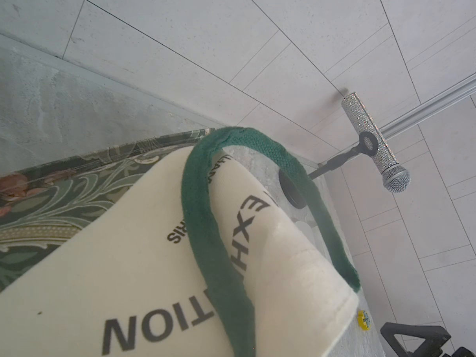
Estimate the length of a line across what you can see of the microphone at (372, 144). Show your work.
True size ≈ 23.5 cm
Edges: (342, 99), (403, 190)
Size in the image = √((403 - 342)² + (190 - 99)²) = 110 px
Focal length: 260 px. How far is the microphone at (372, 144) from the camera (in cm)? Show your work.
Depth = focal length · true size / size in the image = 260 · 23.5 / 110 = 55.5 cm
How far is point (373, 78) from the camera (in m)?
0.581
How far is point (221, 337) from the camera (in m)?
0.113
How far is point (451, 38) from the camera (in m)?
0.540
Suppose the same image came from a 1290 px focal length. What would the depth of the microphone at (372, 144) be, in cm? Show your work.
Depth = focal length · true size / size in the image = 1290 · 23.5 / 110 = 275.6 cm
